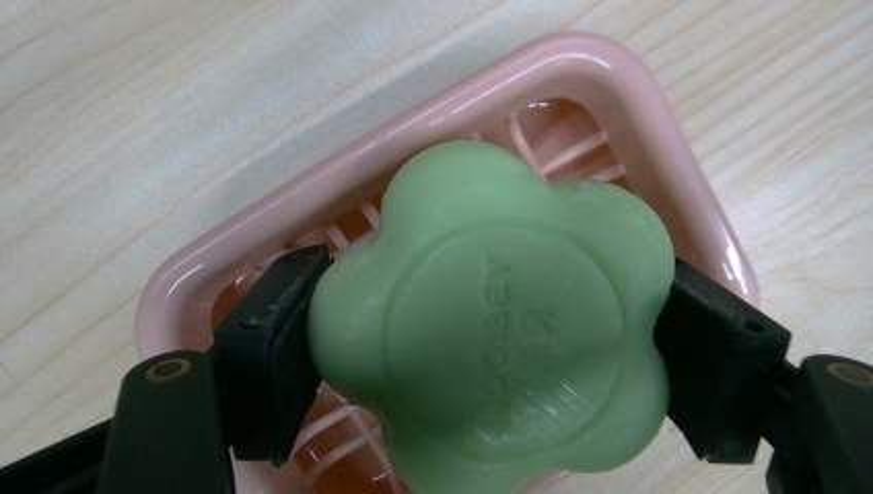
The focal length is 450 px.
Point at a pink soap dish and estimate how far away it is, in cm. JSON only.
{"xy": [571, 95], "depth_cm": 9.9}
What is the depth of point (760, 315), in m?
0.070
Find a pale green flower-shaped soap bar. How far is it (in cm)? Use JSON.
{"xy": [482, 313], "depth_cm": 7.0}
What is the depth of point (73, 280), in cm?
12.0
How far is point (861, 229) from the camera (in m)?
0.128
